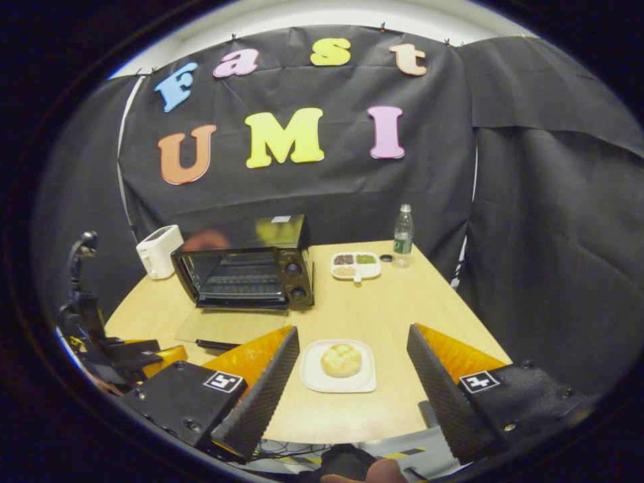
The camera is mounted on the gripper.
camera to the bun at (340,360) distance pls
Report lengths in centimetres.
Roughly 33.1 centimetres.
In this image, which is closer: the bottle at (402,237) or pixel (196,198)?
Looks like the bottle at (402,237).
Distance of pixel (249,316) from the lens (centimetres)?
Approximately 51.5 centimetres.
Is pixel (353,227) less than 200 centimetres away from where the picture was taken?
yes
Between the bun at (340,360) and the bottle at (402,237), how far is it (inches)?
Approximately 17.6 inches.
